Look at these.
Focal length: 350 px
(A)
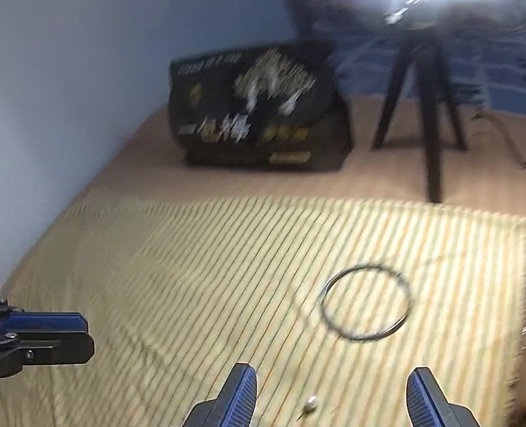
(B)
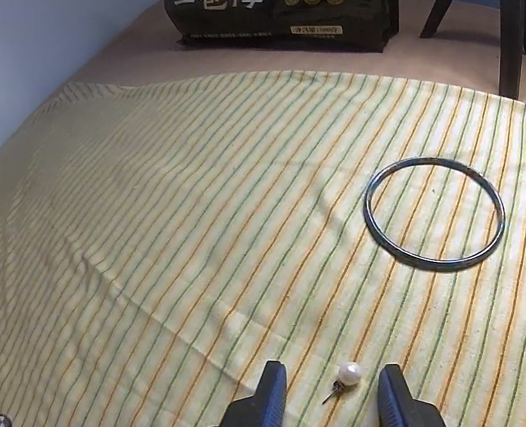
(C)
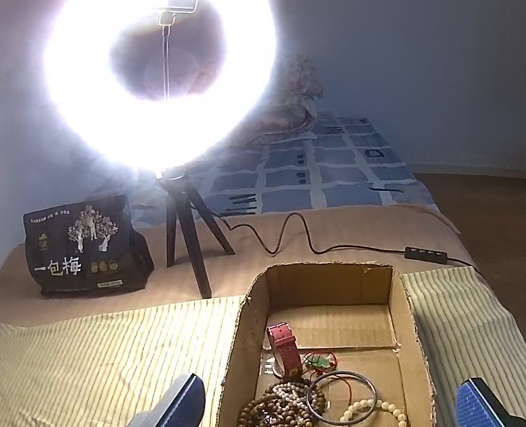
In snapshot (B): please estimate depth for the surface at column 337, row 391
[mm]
About 114 millimetres.

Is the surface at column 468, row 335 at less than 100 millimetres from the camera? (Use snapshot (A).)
No.

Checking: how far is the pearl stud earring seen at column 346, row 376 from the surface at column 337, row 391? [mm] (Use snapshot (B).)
Estimated: 6 millimetres.

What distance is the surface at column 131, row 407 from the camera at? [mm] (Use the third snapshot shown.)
About 333 millimetres.

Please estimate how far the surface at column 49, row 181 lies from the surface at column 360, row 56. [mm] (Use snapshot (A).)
714 millimetres

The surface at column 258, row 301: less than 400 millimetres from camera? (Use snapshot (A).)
Yes.

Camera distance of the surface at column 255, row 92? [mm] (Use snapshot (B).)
It's 256 millimetres away.

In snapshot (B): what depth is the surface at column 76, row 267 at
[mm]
About 194 millimetres from the camera.

